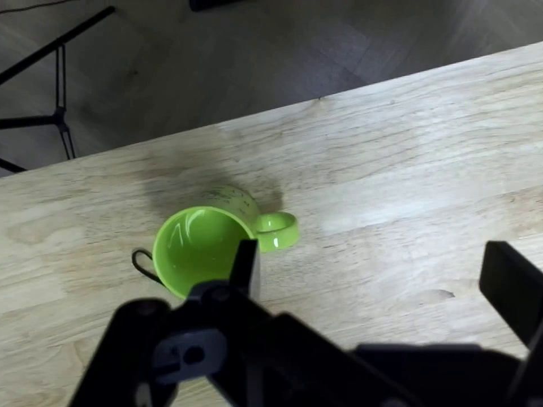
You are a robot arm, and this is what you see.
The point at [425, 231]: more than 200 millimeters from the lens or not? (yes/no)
yes
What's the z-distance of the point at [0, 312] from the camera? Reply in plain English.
I'd estimate 466 millimeters.
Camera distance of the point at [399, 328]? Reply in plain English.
Approximately 455 millimeters.
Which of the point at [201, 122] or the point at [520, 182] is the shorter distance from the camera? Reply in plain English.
That's the point at [520, 182].
